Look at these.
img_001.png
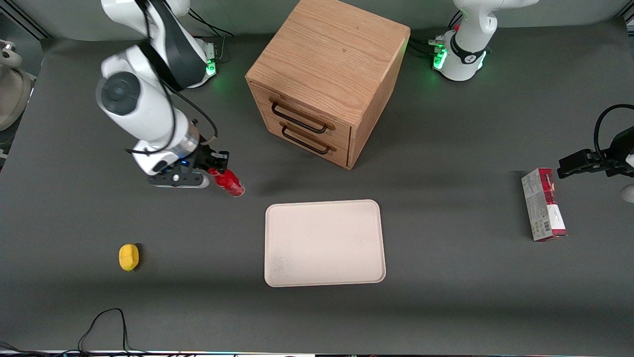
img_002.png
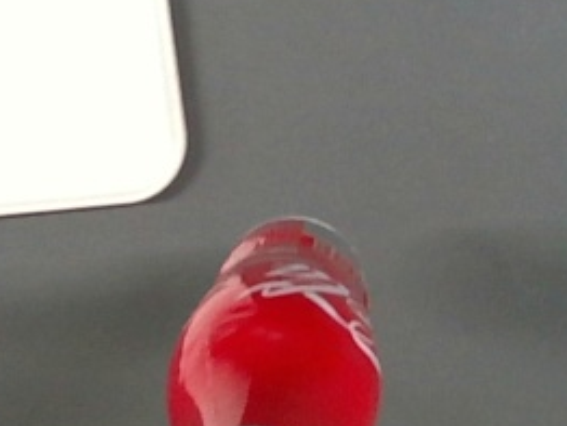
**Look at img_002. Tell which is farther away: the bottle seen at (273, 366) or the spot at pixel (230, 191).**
I'd go with the spot at pixel (230, 191).

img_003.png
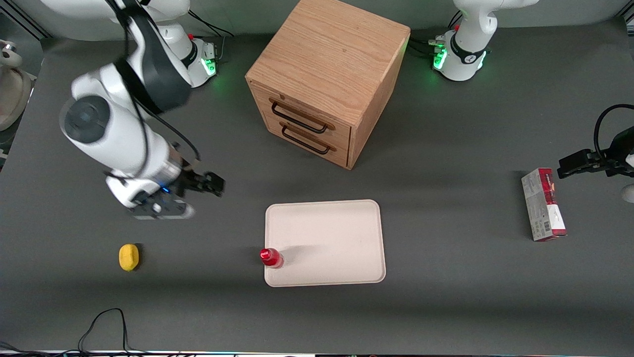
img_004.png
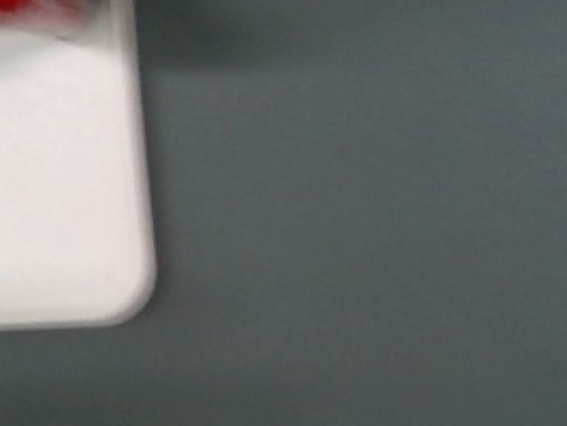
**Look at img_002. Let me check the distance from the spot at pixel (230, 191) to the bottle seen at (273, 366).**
roughly 0.289 m

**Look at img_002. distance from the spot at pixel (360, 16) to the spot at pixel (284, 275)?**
Roughly 0.262 m.

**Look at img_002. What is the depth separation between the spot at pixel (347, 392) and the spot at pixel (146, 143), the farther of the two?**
My estimate is 0.278 m.

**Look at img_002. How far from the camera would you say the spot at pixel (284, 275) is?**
About 0.201 m from the camera.

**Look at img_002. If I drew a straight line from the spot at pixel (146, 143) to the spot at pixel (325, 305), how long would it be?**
My estimate is 0.282 m.

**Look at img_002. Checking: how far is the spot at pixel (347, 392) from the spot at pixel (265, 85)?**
It comes to 0.290 m.

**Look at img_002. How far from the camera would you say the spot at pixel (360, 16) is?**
About 0.432 m from the camera.

